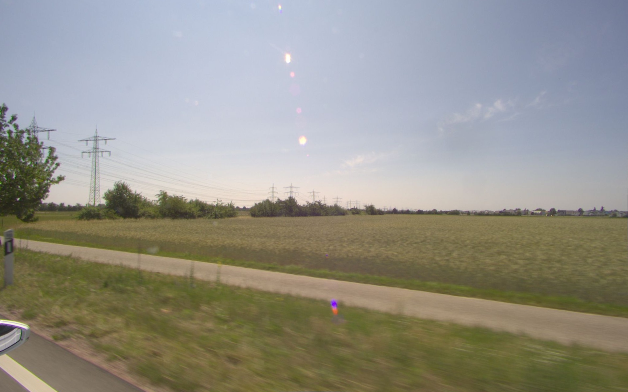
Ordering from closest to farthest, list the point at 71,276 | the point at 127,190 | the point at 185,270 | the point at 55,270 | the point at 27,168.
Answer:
1. the point at 71,276
2. the point at 55,270
3. the point at 185,270
4. the point at 27,168
5. the point at 127,190

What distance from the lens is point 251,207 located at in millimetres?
78941

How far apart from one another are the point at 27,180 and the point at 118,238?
7785mm

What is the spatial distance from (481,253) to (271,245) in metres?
9.70

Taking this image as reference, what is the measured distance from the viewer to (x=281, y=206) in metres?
76.5

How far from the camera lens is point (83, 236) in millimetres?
25149

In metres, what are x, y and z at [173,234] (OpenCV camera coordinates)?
(-9.14, 2.03, 20.81)

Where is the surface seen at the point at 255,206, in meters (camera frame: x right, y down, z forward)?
(-13.05, 1.08, 71.02)

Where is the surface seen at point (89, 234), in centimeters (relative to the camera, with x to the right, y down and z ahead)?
(-1746, 243, 2496)

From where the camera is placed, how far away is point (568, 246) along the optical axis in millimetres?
15707

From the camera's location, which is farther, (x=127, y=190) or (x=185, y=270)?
(x=127, y=190)

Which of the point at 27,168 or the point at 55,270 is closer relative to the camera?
the point at 55,270

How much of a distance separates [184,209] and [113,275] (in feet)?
163

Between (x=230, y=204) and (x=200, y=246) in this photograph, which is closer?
(x=200, y=246)

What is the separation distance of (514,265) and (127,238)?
22.3 metres

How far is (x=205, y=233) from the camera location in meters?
21.5

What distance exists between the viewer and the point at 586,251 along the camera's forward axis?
46.2 feet

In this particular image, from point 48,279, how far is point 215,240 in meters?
10.8

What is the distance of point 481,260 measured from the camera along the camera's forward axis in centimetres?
1172

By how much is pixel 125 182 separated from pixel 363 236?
42026 mm

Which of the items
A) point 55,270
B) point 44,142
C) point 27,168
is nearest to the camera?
point 55,270

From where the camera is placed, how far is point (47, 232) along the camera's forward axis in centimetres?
2885

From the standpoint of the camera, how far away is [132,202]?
4876cm
